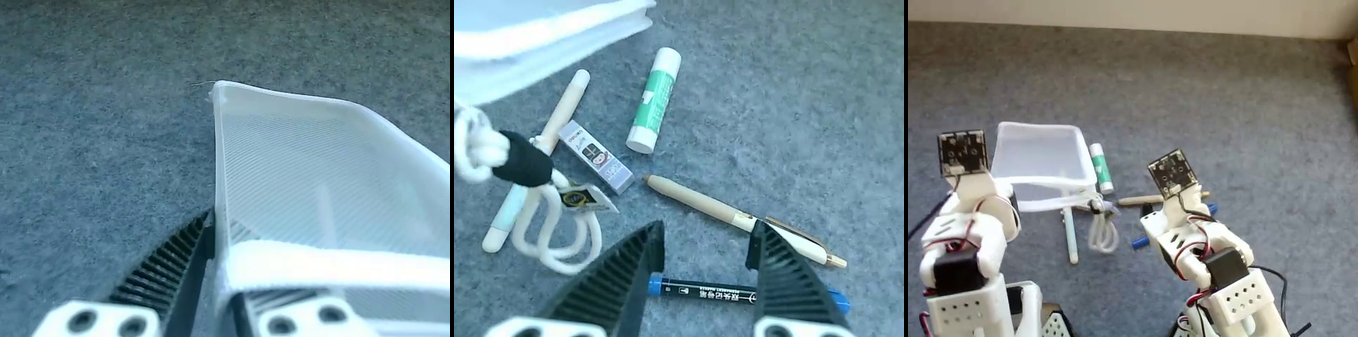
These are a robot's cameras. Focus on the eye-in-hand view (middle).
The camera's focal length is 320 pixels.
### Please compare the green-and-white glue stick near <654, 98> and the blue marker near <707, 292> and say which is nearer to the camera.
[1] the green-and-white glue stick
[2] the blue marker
2

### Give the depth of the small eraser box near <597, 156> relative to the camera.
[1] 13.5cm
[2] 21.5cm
2

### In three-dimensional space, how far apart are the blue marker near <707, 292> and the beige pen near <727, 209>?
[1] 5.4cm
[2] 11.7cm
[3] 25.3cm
1

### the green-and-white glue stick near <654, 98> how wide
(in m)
0.020m

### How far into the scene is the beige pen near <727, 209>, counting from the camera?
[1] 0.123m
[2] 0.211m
2

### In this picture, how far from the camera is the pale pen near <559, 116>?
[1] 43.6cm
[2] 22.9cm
2

